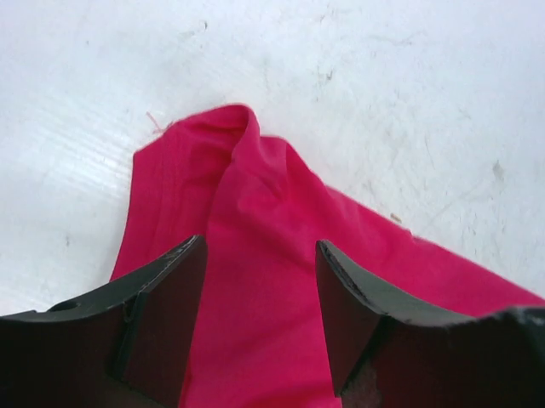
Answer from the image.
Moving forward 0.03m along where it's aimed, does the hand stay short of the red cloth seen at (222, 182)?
Yes

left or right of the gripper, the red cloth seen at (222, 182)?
Should be left.

